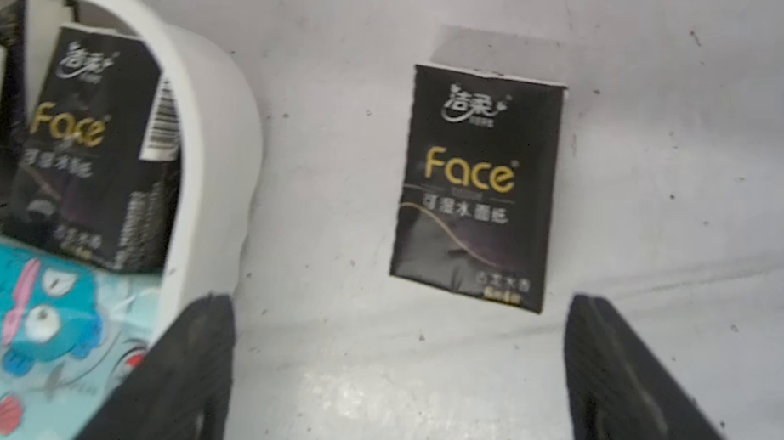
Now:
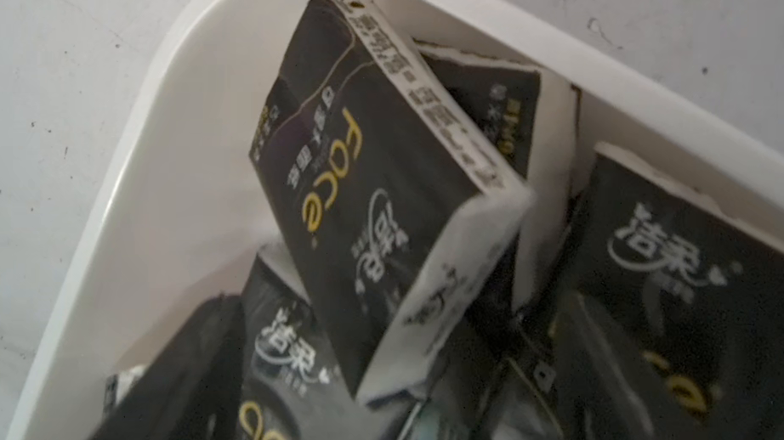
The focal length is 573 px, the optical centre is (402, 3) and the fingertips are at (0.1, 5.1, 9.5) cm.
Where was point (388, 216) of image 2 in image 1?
out of view
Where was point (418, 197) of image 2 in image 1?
out of view
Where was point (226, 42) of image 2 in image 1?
out of view
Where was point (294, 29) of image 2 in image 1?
out of view
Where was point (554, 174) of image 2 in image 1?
[47, 53]
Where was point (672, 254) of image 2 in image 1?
[90, 62]
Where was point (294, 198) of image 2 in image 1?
out of view
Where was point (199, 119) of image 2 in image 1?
out of view
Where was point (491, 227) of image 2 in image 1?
out of view
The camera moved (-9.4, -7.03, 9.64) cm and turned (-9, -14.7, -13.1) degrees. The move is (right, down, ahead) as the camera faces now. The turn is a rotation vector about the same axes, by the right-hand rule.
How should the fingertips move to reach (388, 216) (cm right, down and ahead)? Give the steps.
In image 1: out of view, so can't triangulate
Estimated depth ≈ 10.2 cm
Right of the camera ≈ -0.2 cm
Down from the camera ≈ 3.5 cm
Offset = (right, down, depth) - fingertips = (-0.2, 3.5, 10.2) - (0.1, 5.1, 9.5) = (-0.3, -1.6, 0.7) cm
Between the fingers? maybe
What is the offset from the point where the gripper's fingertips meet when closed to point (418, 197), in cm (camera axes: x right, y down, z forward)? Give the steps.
In image 1: out of view, so can't triangulate
Estimated depth ≈ 9.9 cm
Right of the camera ≈ 0.3 cm
Down from the camera ≈ 3.1 cm
Offset = (right, down, depth) - fingertips = (0.3, 3.1, 9.9) - (0.1, 5.1, 9.5) = (0.2, -2.0, 0.4) cm
Between the fingers? maybe
